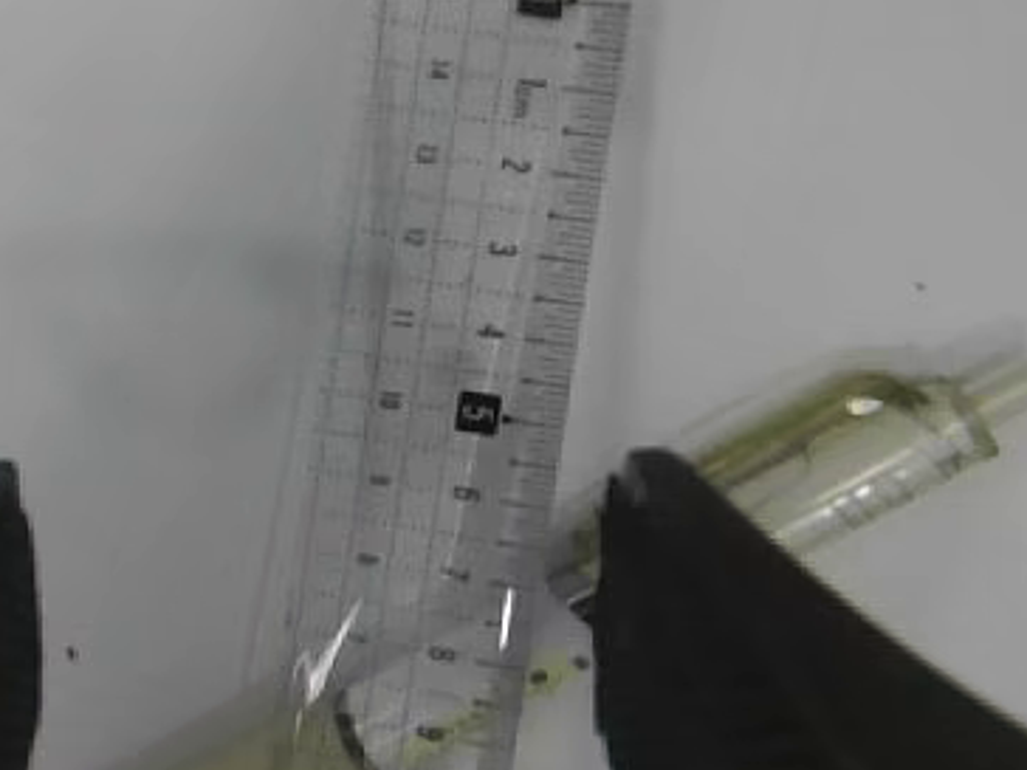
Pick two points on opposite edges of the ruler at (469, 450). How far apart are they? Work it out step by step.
Real size ≈ 3.1 cm
Opposite edges: (310, 431), (556, 461)
Apparent size = √((556 − 310)² + (461 − 431)²) = 248 px
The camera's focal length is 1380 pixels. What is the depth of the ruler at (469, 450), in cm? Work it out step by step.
Distance = focal length × real size / apparent size = 1380 × 3.1 / 248 = 17.2 cm
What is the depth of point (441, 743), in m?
0.172
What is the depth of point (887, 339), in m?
0.170
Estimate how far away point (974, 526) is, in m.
0.175
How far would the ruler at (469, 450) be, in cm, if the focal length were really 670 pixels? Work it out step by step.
Distance = focal length × real size / apparent size = 670 × 3.1 / 248 = 8.4 cm
